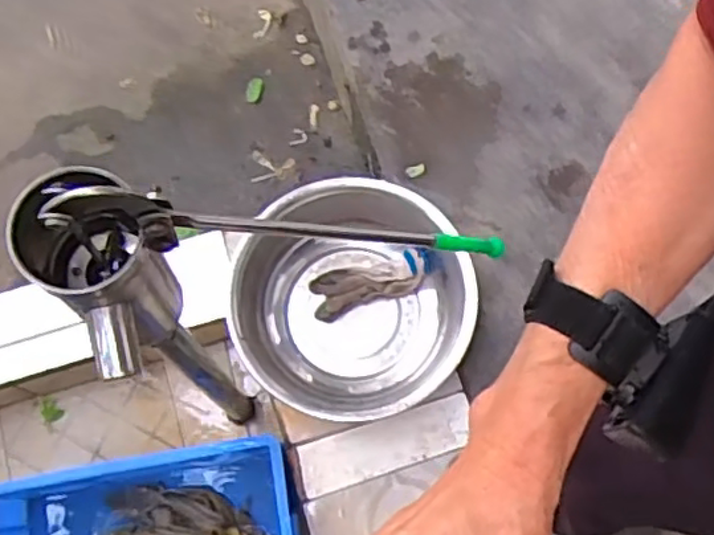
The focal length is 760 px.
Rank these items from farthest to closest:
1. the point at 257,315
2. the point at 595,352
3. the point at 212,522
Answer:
the point at 212,522
the point at 257,315
the point at 595,352

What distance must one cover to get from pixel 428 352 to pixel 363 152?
1.552ft

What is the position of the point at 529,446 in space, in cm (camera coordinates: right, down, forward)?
(7.4, 7.8, 32.9)

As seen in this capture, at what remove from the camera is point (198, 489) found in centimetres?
119.7

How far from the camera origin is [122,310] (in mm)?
566

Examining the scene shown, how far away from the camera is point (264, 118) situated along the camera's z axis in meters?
1.449

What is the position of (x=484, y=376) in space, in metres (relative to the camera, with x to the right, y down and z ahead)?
(0.198, 0.170, 1.185)

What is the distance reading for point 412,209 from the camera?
3.858 ft

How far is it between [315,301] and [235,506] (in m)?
0.342

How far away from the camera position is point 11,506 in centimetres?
113.0

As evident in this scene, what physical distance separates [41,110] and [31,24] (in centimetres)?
17.6

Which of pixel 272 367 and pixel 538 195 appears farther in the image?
pixel 538 195

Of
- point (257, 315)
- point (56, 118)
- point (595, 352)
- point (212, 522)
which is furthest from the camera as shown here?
point (56, 118)

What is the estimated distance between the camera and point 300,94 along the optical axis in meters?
1.468

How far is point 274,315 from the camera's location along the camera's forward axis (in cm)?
105.2

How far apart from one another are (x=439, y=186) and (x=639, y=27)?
1.518 feet

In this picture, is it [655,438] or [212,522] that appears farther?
[212,522]

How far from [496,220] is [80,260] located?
0.770 meters

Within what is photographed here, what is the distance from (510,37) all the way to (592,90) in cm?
16.5

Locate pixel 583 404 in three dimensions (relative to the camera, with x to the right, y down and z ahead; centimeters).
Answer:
(10.0, 6.0, 33.5)

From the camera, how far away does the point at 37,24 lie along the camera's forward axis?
1.462m

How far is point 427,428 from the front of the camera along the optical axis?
1.149 metres

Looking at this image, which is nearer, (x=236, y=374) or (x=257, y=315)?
(x=257, y=315)
